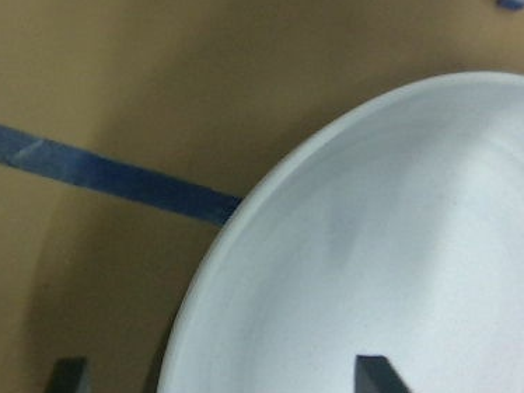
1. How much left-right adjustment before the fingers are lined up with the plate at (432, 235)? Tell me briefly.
The side-to-side move that centers the gripper on the plate at (432, 235) is 0.08 metres right.
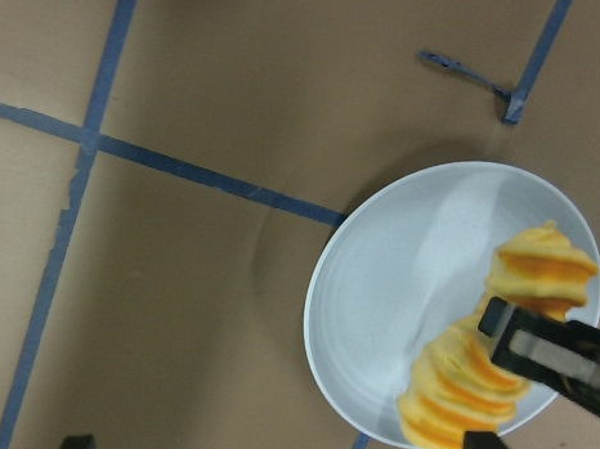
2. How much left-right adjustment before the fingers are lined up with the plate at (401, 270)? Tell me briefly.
The side-to-side move that centers the gripper on the plate at (401, 270) is 0.11 metres right.
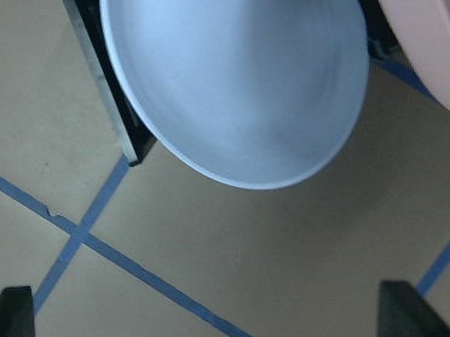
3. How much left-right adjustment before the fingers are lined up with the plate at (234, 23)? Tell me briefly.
The side-to-side move that centers the gripper on the plate at (234, 23) is 0.04 metres right.
